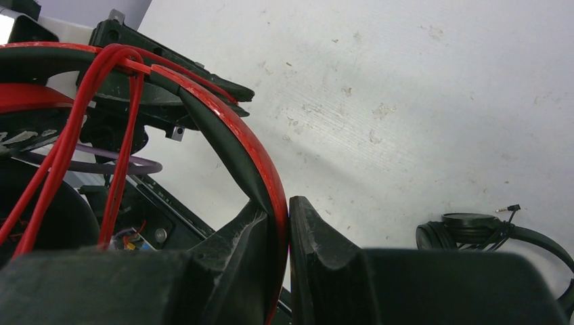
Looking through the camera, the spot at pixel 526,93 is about 414 mm away.
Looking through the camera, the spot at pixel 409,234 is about 456 mm away.
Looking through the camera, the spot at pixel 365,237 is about 478 mm away.
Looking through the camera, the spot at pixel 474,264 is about 32 mm away.
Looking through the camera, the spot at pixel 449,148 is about 444 mm away.
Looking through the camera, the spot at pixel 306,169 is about 520 mm away.
